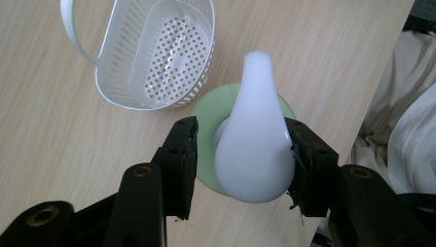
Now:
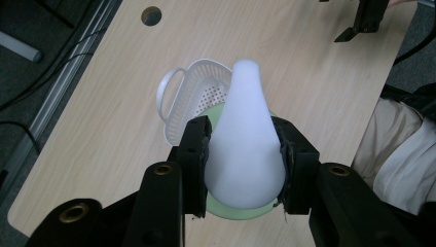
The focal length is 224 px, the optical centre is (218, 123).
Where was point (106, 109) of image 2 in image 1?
[27, 59]
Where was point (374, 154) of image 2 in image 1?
[389, 104]
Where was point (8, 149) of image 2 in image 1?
out of view
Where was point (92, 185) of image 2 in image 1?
[21, 165]
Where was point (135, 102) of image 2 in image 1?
[67, 47]
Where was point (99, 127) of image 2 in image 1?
[20, 85]
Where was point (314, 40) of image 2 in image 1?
out of view
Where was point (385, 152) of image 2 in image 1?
[404, 100]
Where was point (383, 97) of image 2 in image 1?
[403, 28]
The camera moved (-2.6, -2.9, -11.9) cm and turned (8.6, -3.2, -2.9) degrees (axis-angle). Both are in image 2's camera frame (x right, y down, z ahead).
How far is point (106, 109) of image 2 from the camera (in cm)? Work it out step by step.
Match in image 1: (27, 59)
Lens distortion: small
Without the rotation = (27, 59) rotated by (-8.6, 3.2, 2.9) degrees = (56, 88)
Disparity in x = 56 - 106 = -50 px
Pixels from centre = 56 - 218 = -162 px
Depth = (focal length · move right - pixels from centre · move ahead) / disparity = (224 · (-2.6) - (-162) · (-11.9)) / (-50) = (-582.4 - 1927.8) / (-50) = -2510.2 / (-50) = 50.2 cm
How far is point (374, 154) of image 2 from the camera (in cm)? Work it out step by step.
Match in image 1: (389, 104)
Lens distortion: small
Without the rotation = (389, 104) rotated by (-8.6, 3.2, 2.9) degrees = (410, 147)
Disparity in x = 410 - 374 = 36 px
Pixels from centre = 410 - 218 = 192 px
Depth = (focal length · move right - pixels from centre · move ahead) / disparity = (224 · (-2.6) - 192 · (-11.9)) / 36 = (-582.4 - (-2284.8)) / 36 = 1702.4 / 36 = 47.3 cm
